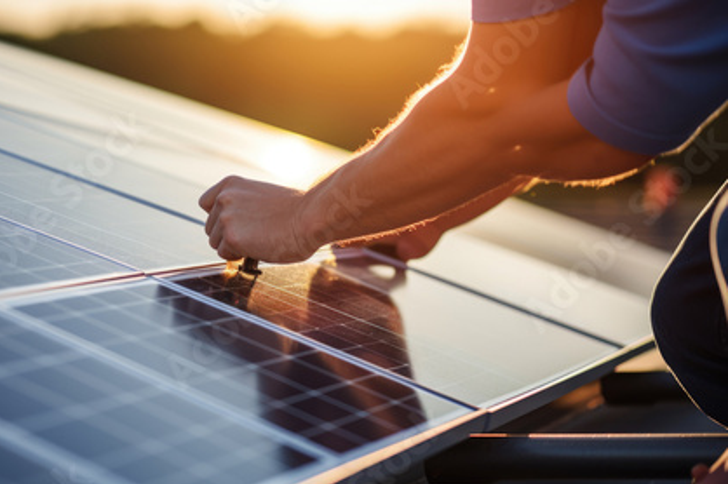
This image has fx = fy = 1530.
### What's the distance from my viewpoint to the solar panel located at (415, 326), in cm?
161.0

